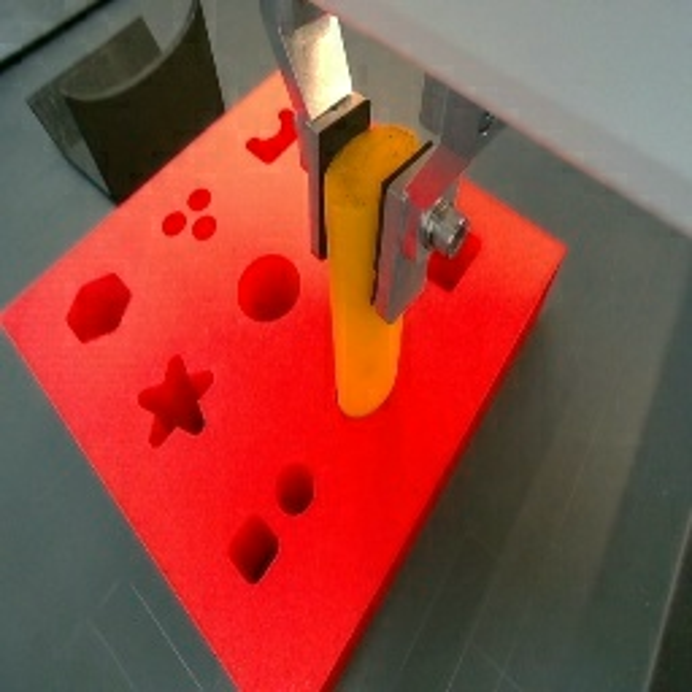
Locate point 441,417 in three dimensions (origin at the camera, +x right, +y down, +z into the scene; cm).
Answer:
(4.8, 2.4, 19.7)

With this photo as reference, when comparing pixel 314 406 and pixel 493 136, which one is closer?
pixel 493 136

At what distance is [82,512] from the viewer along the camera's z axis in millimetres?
238

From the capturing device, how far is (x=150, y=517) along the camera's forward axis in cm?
18.3

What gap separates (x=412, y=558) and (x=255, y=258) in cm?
15.0

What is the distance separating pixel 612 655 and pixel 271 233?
0.777ft

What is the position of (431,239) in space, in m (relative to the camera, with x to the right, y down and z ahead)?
(0.025, -0.022, 0.112)

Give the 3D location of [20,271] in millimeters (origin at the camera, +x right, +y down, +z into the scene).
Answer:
(-242, -44, 319)

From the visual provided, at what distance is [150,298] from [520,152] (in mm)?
294

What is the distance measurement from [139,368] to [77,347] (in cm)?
3.8

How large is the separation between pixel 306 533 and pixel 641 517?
0.179 m

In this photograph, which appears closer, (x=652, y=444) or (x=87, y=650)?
(x=87, y=650)

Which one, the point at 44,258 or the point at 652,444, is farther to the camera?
the point at 44,258

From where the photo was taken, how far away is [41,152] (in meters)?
0.379

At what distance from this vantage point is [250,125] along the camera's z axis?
0.295 metres

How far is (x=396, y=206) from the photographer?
11.3 cm

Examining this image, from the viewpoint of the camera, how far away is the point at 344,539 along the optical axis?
0.176 m

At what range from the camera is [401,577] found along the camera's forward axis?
215mm

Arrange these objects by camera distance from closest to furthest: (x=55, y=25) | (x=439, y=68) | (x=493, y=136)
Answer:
(x=439, y=68) → (x=493, y=136) → (x=55, y=25)

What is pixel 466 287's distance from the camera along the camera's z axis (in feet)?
0.745

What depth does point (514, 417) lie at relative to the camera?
0.814ft

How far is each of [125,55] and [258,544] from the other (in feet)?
1.197

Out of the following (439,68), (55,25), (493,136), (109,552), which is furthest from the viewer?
(55,25)
